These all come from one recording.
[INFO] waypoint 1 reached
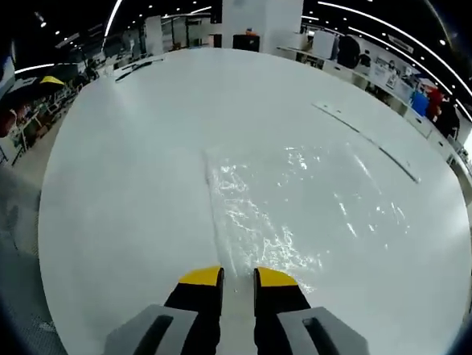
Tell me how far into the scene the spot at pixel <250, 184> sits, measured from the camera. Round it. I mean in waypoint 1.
About 18 centimeters from the camera.
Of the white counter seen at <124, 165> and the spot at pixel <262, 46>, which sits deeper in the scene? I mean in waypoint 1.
I think the spot at pixel <262, 46>.
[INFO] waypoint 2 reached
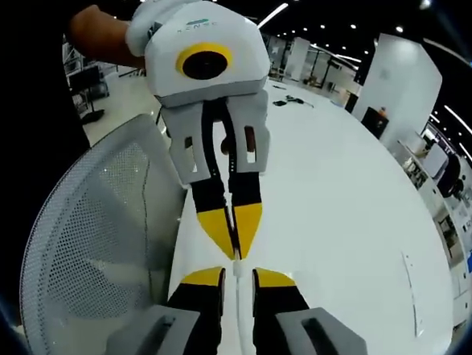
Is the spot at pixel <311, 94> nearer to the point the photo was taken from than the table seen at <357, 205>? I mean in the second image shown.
no
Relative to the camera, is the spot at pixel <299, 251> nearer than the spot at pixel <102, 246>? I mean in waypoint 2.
no
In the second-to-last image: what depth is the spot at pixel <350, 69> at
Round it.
I'd say 134 centimeters.
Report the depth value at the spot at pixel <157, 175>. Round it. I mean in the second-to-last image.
About 18 centimeters.
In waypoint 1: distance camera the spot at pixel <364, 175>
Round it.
Approximately 19 centimeters.
